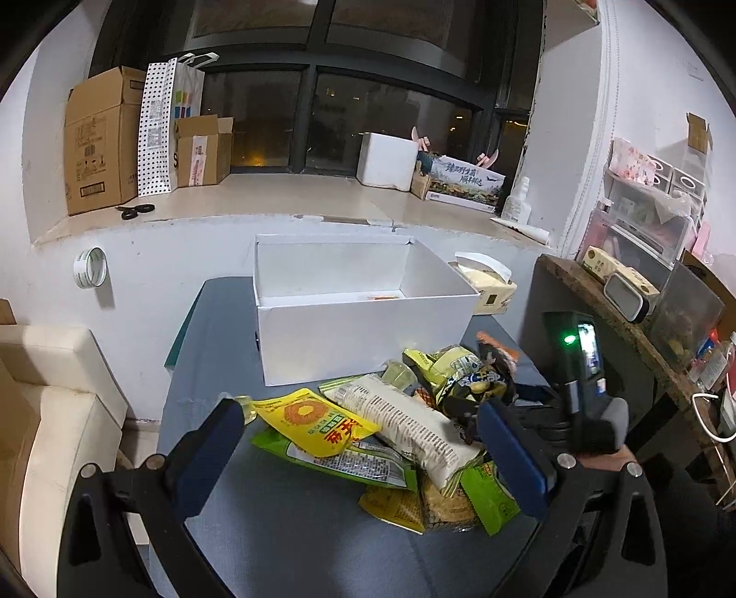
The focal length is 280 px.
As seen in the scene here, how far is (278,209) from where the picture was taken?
0.498 meters

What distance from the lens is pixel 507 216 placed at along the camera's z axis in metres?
0.806

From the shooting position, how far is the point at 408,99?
810 millimetres

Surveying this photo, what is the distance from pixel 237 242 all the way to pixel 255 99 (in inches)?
26.09

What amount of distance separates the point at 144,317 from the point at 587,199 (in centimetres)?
121.8

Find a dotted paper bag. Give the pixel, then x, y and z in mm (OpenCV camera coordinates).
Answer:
(158,129), at (-521, -485, 454)

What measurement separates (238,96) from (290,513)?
110.9 centimetres

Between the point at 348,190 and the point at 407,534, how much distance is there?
769mm

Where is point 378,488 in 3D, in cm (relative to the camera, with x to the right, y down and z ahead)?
(1.4, 15.3, 22.2)

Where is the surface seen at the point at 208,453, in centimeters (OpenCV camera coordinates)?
(-5.0, 4.4, 7.4)

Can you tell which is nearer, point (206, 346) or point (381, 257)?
point (206, 346)

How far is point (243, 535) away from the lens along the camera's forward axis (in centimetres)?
17.9

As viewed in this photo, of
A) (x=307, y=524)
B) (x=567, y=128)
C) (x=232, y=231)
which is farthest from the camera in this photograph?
(x=567, y=128)

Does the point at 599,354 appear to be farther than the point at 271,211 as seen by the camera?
No

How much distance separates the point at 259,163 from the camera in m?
0.850

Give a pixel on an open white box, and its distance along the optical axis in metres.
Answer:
[363, 341], 0.328 metres

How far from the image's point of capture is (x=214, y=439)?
0.257 ft

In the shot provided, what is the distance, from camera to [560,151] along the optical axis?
588mm

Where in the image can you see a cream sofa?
(50, 413)

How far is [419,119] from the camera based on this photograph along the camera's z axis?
0.869m

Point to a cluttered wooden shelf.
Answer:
[635,330]

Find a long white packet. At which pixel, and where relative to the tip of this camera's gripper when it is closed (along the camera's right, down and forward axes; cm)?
[405, 423], offset (3.9, 6.1, 11.3)

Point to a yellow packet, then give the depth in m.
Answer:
(317, 423), 0.249 m
